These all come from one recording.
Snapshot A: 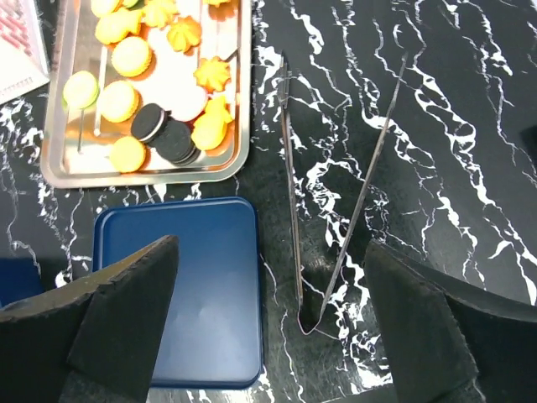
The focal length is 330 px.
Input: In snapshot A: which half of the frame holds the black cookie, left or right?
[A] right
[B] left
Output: B
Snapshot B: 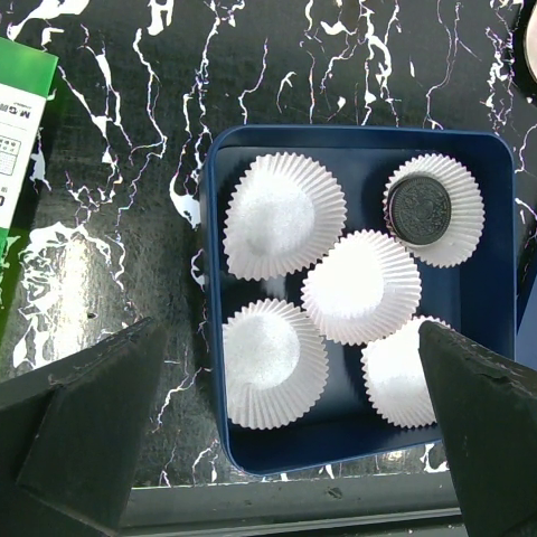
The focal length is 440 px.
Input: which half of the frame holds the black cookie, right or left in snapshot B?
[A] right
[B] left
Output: A
